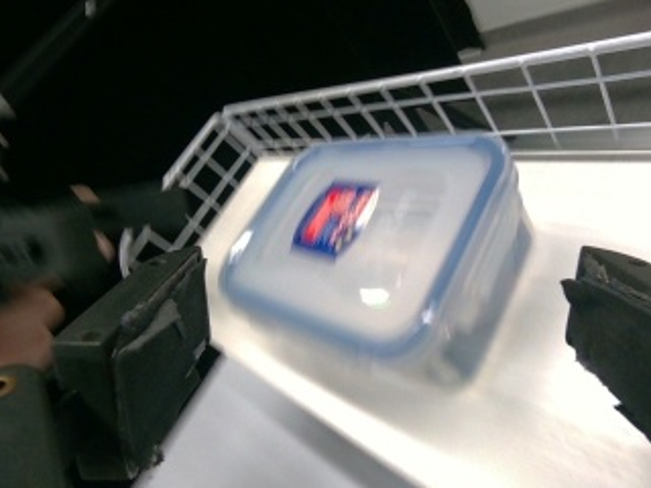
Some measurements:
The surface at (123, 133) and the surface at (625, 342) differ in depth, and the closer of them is the surface at (625, 342).
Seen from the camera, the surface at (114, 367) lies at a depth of 0.065m.
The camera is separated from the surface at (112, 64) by 0.885m.
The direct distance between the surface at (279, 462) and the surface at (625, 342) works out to 0.444m.
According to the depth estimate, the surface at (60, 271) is 0.167m from the camera.
